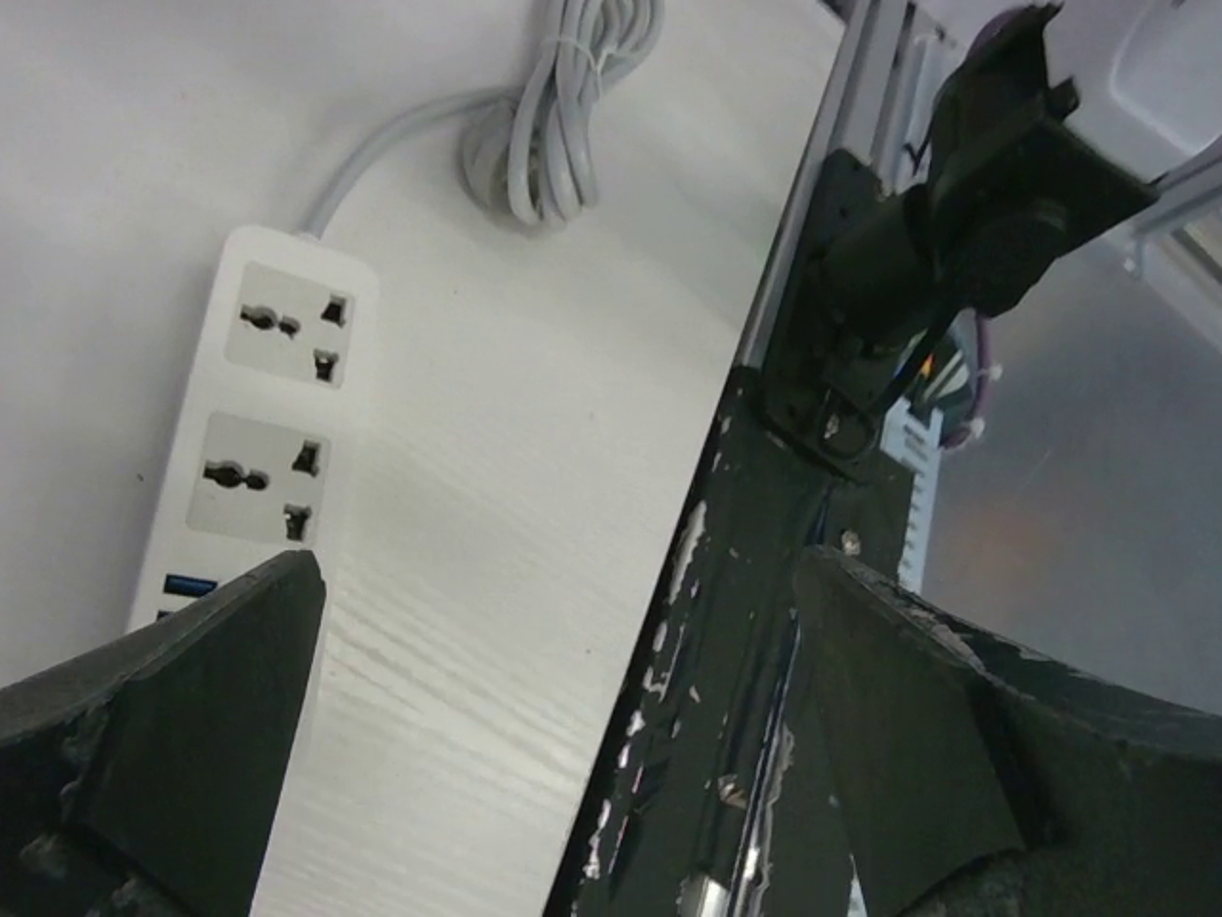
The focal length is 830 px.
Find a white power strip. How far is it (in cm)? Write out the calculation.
Position in the image: (277, 390)
Opposite edges: (179, 424), (349, 466)
Size in the image = sqrt((349 - 179)^2 + (466 - 424)^2) = 175 px
Physical size: about 4.7 cm
Distance from the camera = focal length * physical size / size in the image = 830 * 4.7 / 175 = 22.3 cm
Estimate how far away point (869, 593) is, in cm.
11.5
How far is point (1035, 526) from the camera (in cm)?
45.8
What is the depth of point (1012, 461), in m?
0.467
